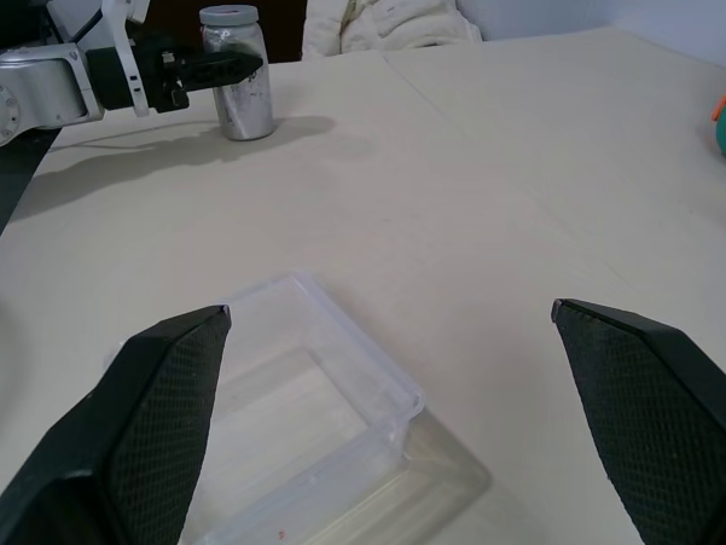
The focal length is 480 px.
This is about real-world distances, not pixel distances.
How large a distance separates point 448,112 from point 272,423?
0.405m

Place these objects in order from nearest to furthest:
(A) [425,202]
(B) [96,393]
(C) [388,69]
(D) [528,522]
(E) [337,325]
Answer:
(B) [96,393]
(D) [528,522]
(E) [337,325]
(A) [425,202]
(C) [388,69]

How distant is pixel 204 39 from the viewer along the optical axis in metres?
0.413

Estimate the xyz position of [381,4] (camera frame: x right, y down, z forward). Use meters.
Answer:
(0.045, -0.682, 1.208)

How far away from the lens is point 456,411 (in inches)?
9.18

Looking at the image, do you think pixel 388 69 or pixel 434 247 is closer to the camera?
pixel 434 247

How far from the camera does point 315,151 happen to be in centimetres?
45.1

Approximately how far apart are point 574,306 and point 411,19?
123.1 cm

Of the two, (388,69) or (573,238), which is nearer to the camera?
(573,238)

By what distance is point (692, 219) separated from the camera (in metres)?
0.361

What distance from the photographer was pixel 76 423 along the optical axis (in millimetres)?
60

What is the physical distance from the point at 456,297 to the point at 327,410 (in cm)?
10.8

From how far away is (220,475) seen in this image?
0.698ft

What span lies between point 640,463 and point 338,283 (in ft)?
0.782

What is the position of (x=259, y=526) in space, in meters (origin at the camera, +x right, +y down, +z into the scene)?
(-0.040, 0.097, 0.180)

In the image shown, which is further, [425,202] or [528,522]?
[425,202]

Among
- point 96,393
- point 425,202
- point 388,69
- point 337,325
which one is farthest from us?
point 388,69

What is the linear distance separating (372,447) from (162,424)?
6.18 inches

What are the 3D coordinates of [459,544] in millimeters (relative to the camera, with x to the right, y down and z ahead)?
(39, 109, 190)

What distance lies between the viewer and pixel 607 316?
87 millimetres

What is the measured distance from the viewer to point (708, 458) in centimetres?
6.1

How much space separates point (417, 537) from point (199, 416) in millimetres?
145

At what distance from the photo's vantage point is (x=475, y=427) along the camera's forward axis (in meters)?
0.227
